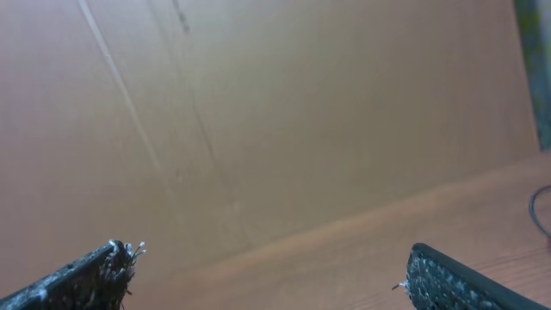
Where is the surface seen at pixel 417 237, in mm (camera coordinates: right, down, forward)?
(249, 143, 477)

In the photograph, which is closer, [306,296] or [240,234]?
[306,296]

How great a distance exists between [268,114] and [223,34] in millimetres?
192

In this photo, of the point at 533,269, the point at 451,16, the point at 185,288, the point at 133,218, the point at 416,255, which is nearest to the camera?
the point at 416,255

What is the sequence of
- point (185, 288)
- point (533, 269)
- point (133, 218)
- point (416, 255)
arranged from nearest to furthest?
1. point (416, 255)
2. point (533, 269)
3. point (185, 288)
4. point (133, 218)

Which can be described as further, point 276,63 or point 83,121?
point 83,121

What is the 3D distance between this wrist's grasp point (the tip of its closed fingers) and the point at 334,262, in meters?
0.454

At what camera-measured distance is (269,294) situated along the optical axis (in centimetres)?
48.9

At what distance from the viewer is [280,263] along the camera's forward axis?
56.7 cm

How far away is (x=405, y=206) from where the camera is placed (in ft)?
1.935

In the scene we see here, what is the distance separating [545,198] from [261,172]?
504 mm

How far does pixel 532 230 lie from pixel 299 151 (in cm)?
40.3

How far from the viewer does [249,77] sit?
1.968 ft

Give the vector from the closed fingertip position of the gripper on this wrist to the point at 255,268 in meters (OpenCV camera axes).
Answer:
(-0.037, 0.207, 0.495)

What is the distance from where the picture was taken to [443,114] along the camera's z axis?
58.8 centimetres

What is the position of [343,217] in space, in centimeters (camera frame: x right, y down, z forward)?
(16.4, 14.7, 64.5)

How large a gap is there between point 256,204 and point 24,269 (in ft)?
2.135

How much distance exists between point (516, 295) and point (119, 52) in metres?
0.721

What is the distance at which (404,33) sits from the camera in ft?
1.839

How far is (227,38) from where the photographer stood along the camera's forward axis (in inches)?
23.13

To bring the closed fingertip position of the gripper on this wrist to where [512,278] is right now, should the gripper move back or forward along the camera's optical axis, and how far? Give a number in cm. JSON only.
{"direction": "forward", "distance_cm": 24.3}

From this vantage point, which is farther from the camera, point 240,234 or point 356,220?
point 240,234

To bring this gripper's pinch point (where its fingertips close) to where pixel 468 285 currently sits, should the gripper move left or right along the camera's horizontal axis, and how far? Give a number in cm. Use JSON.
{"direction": "right", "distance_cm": 4.9}

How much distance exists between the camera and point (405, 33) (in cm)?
56.0

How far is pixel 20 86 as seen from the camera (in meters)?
0.640

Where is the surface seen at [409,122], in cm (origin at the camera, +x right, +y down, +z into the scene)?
(29.2, -6.7, 59.5)

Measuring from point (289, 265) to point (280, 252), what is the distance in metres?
0.063
